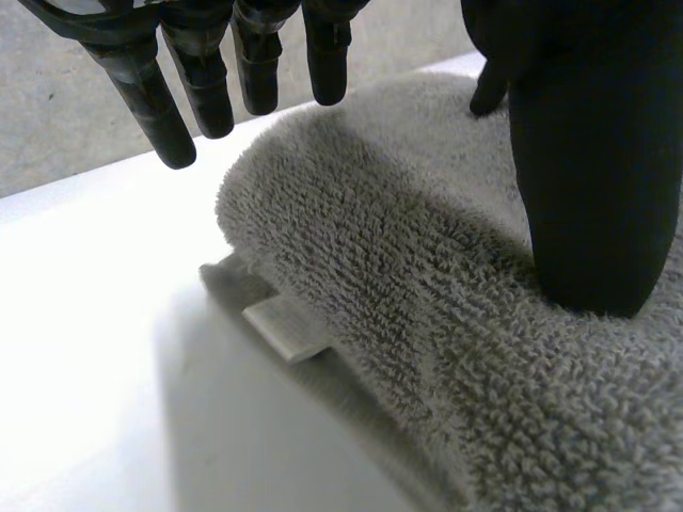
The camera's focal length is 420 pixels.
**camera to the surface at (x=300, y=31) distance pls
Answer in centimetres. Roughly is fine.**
Somewhere near 64 centimetres.

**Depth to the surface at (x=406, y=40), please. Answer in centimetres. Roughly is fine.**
Depth: 72 centimetres.

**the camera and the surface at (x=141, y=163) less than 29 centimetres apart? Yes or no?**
no

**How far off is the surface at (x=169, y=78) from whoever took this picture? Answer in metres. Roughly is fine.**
The depth is 0.58 metres.

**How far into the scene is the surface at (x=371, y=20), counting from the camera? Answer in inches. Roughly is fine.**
It's roughly 27 inches from the lens.

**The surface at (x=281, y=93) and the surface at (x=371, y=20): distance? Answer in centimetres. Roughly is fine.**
They're about 19 centimetres apart.

